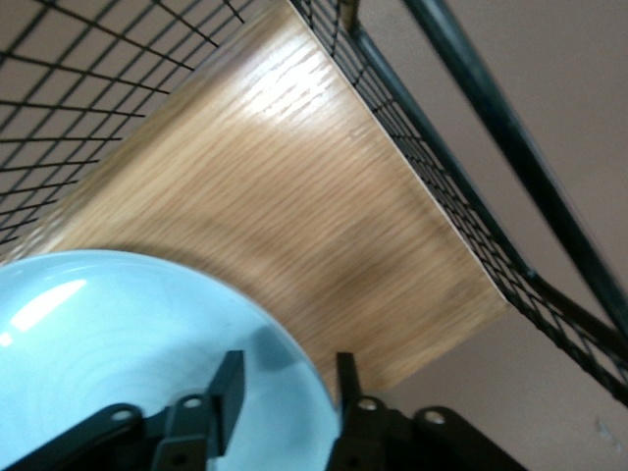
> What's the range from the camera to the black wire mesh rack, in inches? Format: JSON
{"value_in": 11.5}
